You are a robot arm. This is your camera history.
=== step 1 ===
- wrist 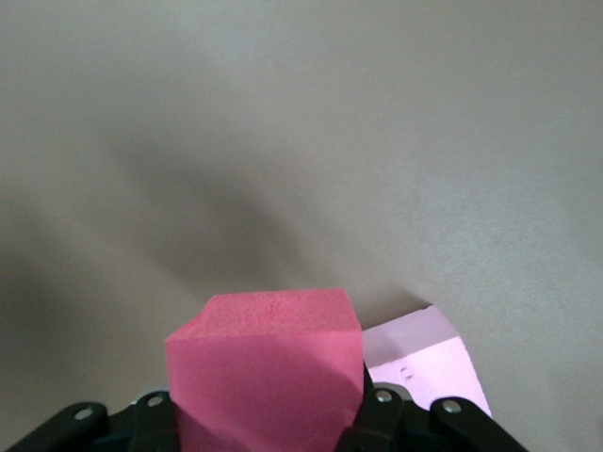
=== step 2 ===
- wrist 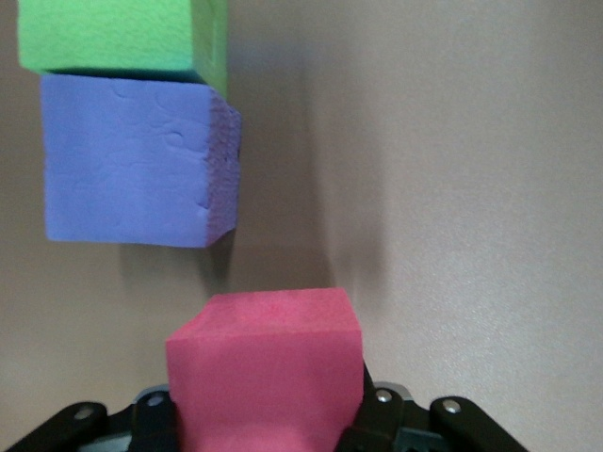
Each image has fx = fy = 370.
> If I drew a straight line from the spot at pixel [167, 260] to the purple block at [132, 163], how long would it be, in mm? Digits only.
80
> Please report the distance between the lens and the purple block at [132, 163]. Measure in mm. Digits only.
132
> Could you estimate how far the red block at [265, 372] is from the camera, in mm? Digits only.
118
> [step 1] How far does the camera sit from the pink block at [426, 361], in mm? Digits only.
214
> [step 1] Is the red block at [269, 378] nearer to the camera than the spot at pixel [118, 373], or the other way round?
red block at [269, 378]
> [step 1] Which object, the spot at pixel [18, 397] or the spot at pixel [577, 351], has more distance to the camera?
spot at pixel [18, 397]
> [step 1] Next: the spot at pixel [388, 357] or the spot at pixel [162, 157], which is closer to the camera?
spot at pixel [388, 357]
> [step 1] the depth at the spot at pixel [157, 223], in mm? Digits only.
282
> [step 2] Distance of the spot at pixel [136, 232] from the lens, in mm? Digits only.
135
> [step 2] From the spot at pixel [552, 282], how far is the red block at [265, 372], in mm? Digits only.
142
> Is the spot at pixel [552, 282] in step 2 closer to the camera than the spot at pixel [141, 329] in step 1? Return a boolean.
true
